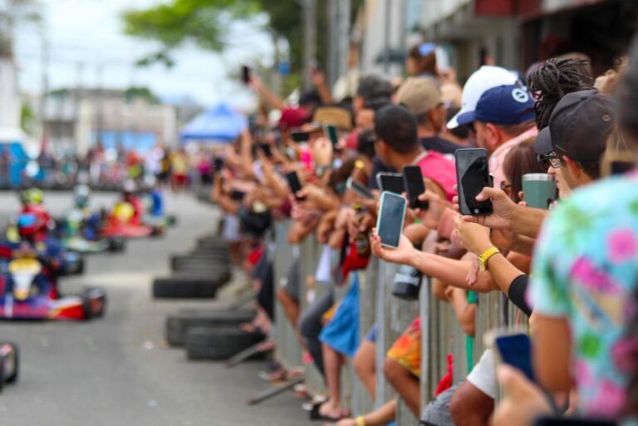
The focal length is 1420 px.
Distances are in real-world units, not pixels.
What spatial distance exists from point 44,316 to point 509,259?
37.3 feet

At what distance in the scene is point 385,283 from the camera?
8.41 m

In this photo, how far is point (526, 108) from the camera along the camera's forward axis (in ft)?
22.9

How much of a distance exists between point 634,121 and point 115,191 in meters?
60.0

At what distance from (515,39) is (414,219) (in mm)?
15195

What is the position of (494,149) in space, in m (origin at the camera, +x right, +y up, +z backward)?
(0.88, 0.32, -7.11)

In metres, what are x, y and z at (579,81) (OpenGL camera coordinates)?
(1.14, 0.58, -6.23)

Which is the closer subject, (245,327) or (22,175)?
(245,327)

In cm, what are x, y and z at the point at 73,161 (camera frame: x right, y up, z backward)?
(-1252, 261, -7225)

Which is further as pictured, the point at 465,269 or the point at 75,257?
the point at 75,257

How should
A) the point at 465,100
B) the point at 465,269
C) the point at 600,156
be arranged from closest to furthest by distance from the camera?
the point at 600,156 < the point at 465,269 < the point at 465,100

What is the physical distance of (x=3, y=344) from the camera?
11594 mm

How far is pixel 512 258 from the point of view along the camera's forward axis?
5.94 metres

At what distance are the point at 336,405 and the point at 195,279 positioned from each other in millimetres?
9164

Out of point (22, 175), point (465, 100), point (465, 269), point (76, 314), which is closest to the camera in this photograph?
point (465, 269)

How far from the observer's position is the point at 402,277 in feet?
24.8

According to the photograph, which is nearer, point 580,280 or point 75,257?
point 580,280

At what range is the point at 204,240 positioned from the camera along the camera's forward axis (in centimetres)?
2620

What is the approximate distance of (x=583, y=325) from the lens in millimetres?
2848

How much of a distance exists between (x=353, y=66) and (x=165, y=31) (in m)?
35.1

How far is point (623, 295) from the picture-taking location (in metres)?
2.76

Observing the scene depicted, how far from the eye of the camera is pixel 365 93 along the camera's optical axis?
414 inches

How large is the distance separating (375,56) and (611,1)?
60.8 ft
